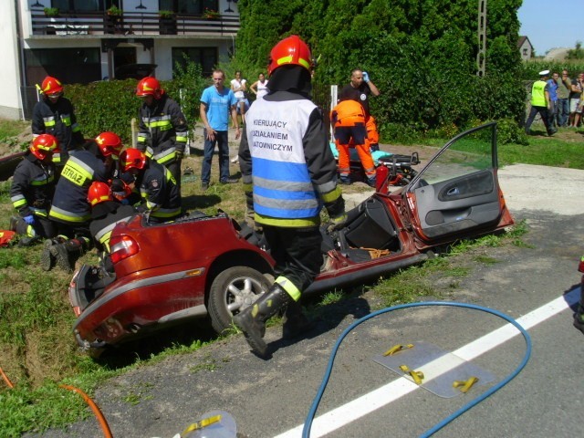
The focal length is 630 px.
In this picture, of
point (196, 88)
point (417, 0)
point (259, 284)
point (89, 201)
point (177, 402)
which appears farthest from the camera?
point (417, 0)

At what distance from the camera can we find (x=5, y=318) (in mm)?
6168

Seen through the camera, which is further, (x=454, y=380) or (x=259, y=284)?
(x=259, y=284)

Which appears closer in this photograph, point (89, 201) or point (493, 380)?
point (493, 380)

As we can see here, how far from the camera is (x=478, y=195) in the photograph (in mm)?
5992

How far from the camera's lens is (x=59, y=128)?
8.75 meters

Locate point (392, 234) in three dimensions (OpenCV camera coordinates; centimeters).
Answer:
(93, 14, 577)

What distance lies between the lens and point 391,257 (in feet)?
18.2

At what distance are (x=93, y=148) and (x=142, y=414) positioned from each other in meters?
4.99

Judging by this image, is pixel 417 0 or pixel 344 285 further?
pixel 417 0

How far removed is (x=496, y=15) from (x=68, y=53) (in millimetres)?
17089

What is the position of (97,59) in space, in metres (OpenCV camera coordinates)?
(-8.35, -6.82, 26.95)

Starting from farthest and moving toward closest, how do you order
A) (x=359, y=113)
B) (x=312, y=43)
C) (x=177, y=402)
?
(x=312, y=43) > (x=359, y=113) > (x=177, y=402)

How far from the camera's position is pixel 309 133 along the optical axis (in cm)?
380

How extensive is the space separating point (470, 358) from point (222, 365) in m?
1.57

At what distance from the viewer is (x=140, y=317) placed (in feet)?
14.8

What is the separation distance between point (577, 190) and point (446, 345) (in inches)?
229

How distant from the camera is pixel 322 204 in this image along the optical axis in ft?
13.4

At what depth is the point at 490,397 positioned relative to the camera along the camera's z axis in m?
3.46

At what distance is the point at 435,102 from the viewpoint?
15.7 meters

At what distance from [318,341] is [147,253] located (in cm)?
139

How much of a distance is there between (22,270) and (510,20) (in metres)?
15.2

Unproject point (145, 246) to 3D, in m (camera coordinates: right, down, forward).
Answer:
(-1.07, 0.20, 4.57)
